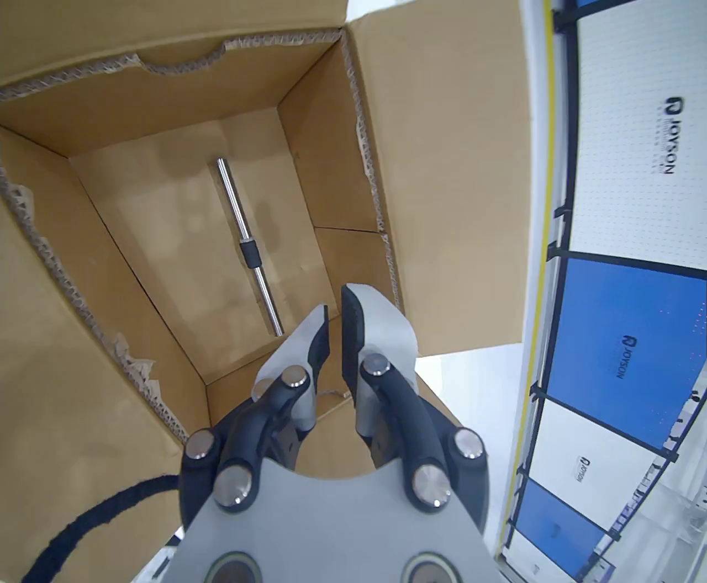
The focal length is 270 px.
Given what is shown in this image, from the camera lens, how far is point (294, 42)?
0.169 m

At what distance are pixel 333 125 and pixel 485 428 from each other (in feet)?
8.840

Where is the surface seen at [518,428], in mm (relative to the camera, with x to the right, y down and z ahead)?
(1788, 1312, 2601)

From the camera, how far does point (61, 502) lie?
149 millimetres

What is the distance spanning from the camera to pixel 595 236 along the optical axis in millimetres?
1674

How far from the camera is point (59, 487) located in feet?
0.487

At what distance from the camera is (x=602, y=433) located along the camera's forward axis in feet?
6.769

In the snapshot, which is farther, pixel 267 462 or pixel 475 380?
pixel 475 380

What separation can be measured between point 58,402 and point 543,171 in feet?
7.516

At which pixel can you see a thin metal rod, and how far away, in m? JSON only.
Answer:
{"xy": [252, 249], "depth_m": 0.326}

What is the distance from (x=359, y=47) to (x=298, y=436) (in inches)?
9.78

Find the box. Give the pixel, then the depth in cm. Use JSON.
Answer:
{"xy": [442, 164], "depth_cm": 21.1}

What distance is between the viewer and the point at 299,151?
0.304 m

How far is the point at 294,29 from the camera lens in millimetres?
161

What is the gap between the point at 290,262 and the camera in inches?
14.43

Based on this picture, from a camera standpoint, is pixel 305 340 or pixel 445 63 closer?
pixel 305 340

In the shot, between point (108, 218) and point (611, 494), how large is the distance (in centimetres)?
371.0

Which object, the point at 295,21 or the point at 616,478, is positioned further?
the point at 616,478

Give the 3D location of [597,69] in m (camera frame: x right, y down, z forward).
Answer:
(1.502, -1.337, 1.315)
